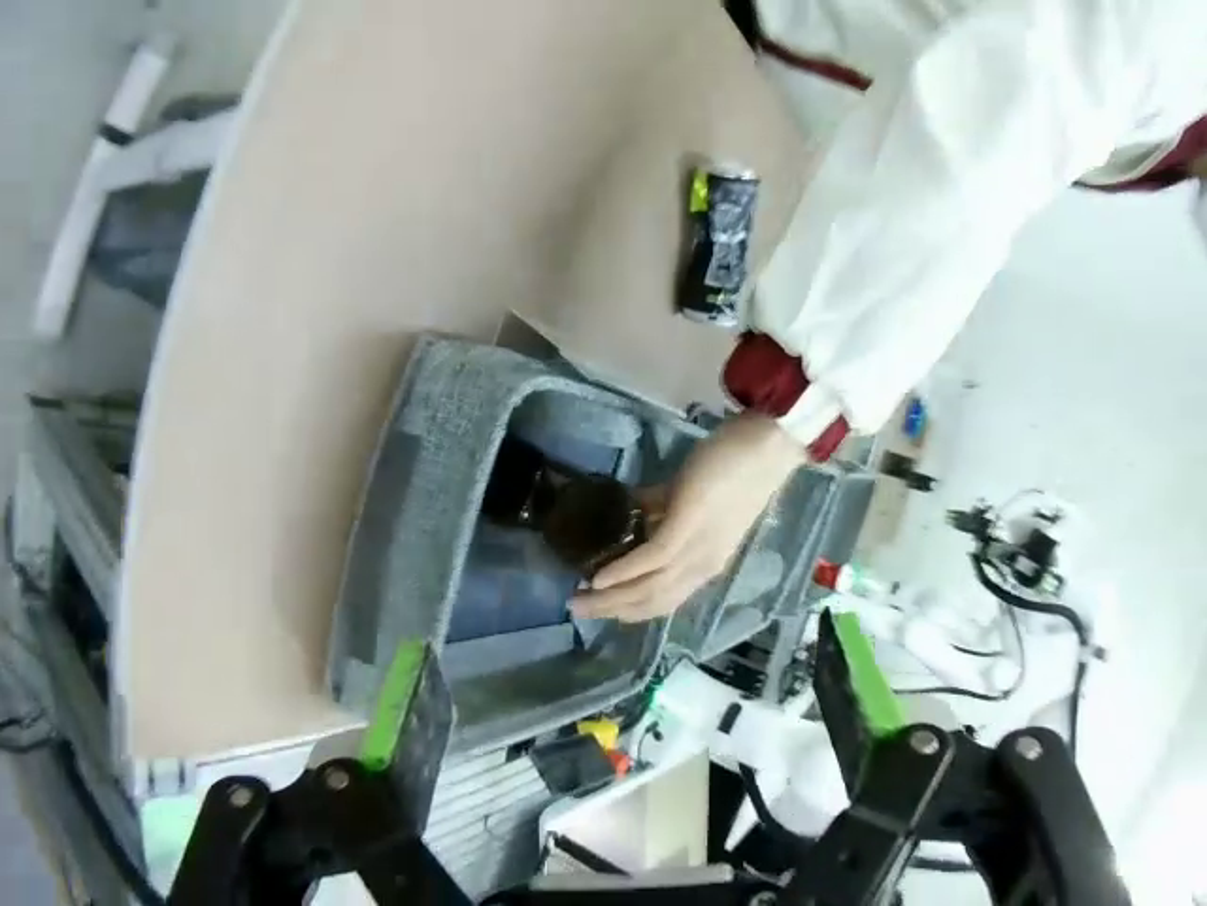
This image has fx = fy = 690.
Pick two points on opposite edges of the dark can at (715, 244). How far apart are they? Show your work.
Actual span ≈ 4.9 cm
Endpoints: (689, 241), (747, 249)
Span in pixels = √((747 - 689)² + (249 - 241)²) = 59 px
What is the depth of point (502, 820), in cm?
88.4
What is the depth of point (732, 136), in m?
0.562
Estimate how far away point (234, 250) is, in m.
0.263
